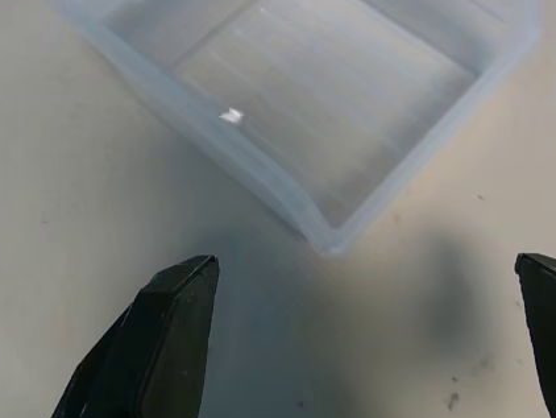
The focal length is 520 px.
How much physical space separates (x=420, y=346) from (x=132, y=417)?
9.7cm

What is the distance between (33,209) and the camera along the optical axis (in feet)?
0.61

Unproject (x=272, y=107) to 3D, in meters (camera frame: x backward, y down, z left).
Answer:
(-0.192, -0.036, 0.002)

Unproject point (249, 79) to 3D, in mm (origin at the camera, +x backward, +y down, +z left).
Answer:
(-199, -48, 10)

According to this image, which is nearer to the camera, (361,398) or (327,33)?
(361,398)

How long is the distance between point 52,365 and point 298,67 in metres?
0.13

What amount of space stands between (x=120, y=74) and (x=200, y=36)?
3.4cm

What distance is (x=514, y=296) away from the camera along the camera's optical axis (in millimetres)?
151

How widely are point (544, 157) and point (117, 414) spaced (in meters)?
0.15

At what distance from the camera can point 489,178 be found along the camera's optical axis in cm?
16.9

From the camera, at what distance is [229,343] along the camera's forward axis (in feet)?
0.52

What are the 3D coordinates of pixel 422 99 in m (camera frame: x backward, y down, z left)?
(-0.186, -0.039, -0.052)

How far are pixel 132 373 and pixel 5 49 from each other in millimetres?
184

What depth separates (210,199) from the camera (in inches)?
7.05

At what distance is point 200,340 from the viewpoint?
0.365 ft

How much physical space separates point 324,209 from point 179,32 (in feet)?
0.32

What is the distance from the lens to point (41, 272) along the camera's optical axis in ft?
0.57

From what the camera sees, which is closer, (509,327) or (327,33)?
(509,327)

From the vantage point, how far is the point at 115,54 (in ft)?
0.69

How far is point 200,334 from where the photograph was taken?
11.2cm
